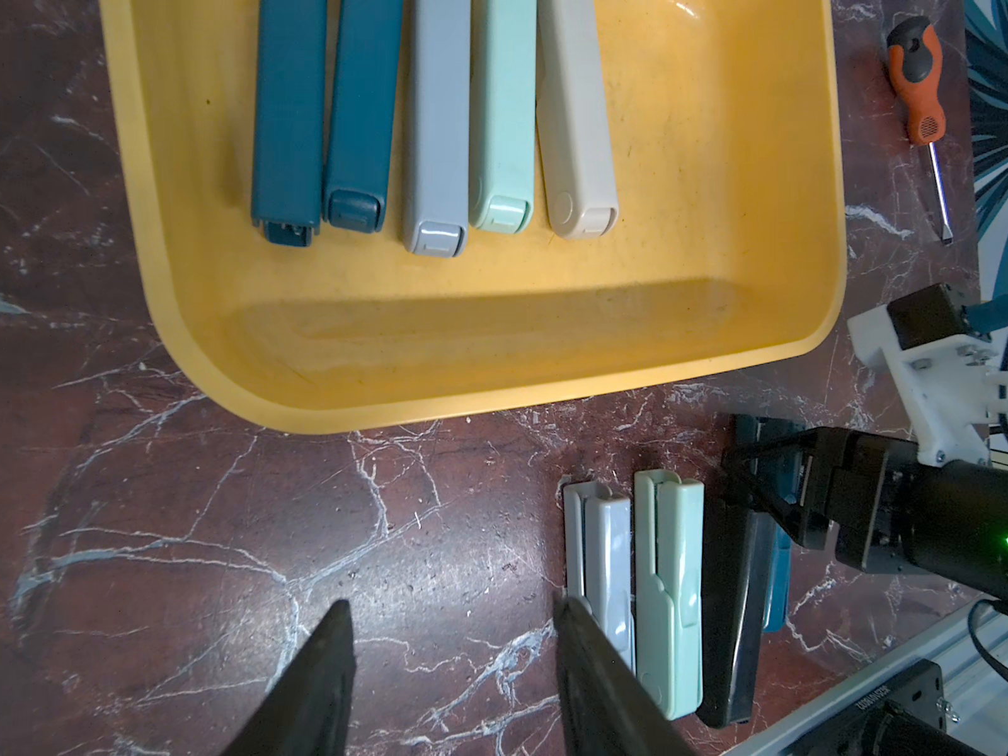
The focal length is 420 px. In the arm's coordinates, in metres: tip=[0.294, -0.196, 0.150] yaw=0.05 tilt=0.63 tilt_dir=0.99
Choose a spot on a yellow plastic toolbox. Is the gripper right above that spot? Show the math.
Yellow plastic toolbox: pixel (344, 334)
Going straight down, the gripper lands at: (353, 487)
Offset right in the image ≈ -0.005 m
Offset up in the image ≈ 0.073 m
Image right, in the arm's axes = (cos(yaw), sin(yaw)) = (cos(0.05), sin(0.05)) = (0.999, 0.050)
Image up, in the arm's axes = (-sin(yaw), cos(yaw)) = (-0.050, 0.999)
Move = offset right × image right + offset up × image up = -0.005 × (0.999, 0.050) + 0.073 × (-0.050, 0.999) = (-0.009, 0.073) m
Target = tip + move = (0.294, -0.196) + (-0.009, 0.073) = (0.285, -0.123) m
Length of the move = √((-0.009)² + 0.073²) = 0.074 m
Lined up (within 0.02 m)? 0.074 ≥ 0.02, so no
